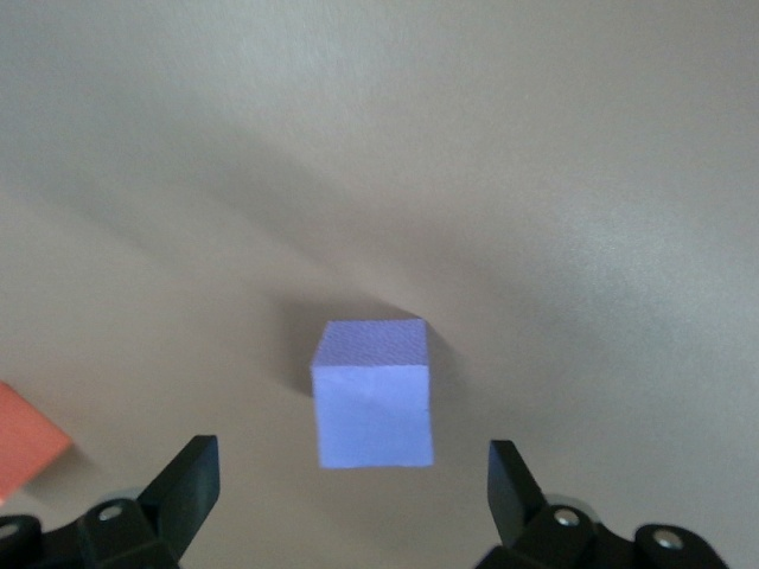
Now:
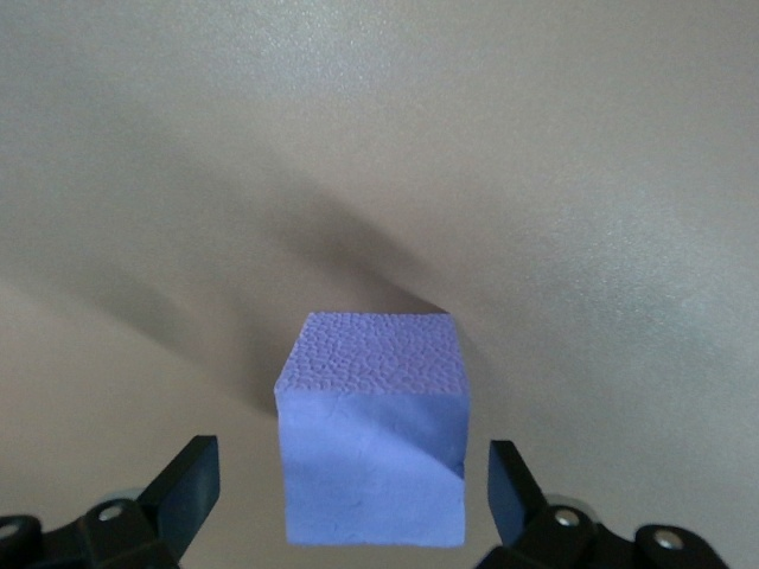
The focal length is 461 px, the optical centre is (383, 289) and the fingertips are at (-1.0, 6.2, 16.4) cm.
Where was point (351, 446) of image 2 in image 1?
[358, 402]
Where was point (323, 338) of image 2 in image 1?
[339, 337]
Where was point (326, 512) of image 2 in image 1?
[345, 446]
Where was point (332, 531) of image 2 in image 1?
[350, 458]
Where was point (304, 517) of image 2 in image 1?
[332, 449]
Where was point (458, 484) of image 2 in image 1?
[426, 422]
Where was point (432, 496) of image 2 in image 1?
[410, 432]
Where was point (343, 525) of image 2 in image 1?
[356, 453]
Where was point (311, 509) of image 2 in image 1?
[336, 443]
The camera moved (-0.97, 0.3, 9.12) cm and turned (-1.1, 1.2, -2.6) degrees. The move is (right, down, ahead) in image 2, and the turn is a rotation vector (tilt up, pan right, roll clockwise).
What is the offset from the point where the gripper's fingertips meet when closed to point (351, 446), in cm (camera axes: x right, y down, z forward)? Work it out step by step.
Match in image 1: (358, 402)
Lens distortion: small
With the camera's turn undone = (358, 402) rotated by (1.1, -1.2, 2.6) degrees = (344, 391)
Disparity in y = 391 - 446 = -55 px
Pixels from centre = 391 - 289 = 102 px
Depth = (focal length * move down - pixels from centre * move ahead) / disparity = (461 * 0.3 - 102 * 9.12) / (-55) = (138.3 - 930.24) / (-55) = -791.94 / (-55) = 14.4 cm
Right of the camera = (x - centre x) * depth / focal length = (351 - 383) * 14.4 / 461 = -1.0 cm
Down from the camera = (y - centre y) * depth / focal length = (446 - 289) * 14.4 / 461 = 4.9 cm
Offset = (right, down, depth) - fingertips = (-1.0, 4.9, 14.4) - (-1.0, 6.2, 16.4) = (0.0, -1.3, -2.0) cm
Between the fingers? maybe
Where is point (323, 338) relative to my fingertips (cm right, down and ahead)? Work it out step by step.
Match in image 1: (339, 337)
Lens distortion: small
With the camera's turn undone = (339, 337) rotated by (1.1, -1.2, 2.6) degrees = (327, 326)
Disparity in y = 326 - 338 = -12 px
Pixels from centre = 326 - 289 = 37 px
Depth = (focal length * move down - pixels from centre * move ahead) / disparity = (461 * 0.3 - 37 * 9.12) / (-12) = (138.3 - 337.44) / (-12) = -199.14 / (-12) = 16.6 cm
Right of the camera = (x - centre x) * depth / focal length = (323 - 383) * 16.6 / 461 = -2.2 cm
Down from the camera = (y - centre y) * depth / focal length = (338 - 289) * 16.6 / 461 = 1.8 cm
Offset = (right, down, depth) - fingertips = (-2.2, 1.8, 16.6) - (-1.0, 6.2, 16.4) = (-1.2, -4.4, 0.2) cm
Between the fingers? no
